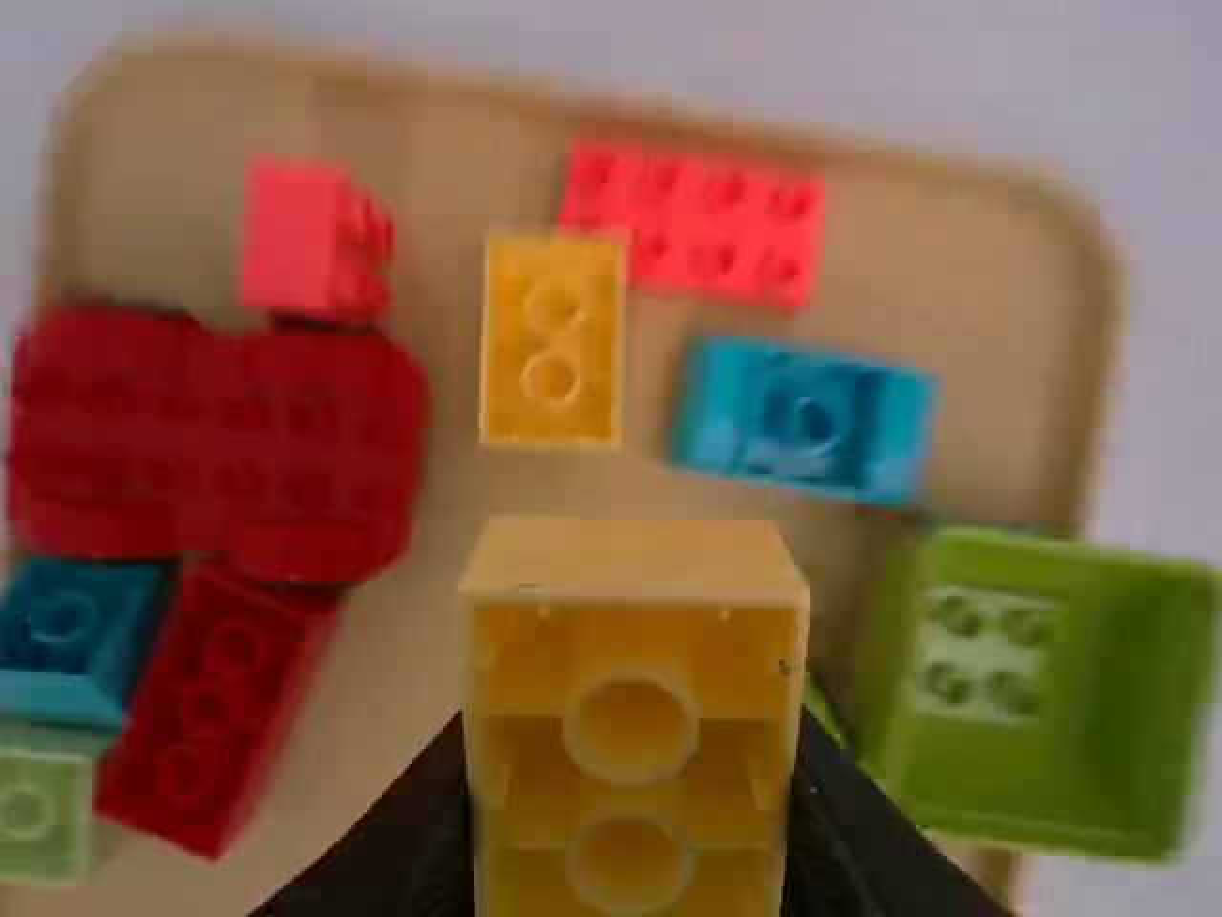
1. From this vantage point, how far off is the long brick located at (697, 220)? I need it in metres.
0.18 m
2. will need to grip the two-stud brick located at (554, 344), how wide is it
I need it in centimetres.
3 cm
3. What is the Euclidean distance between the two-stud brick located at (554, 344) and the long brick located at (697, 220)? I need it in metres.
0.05 m
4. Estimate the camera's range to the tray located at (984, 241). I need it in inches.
8 in
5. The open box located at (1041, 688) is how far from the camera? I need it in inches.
7 in
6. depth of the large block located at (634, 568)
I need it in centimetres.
8 cm
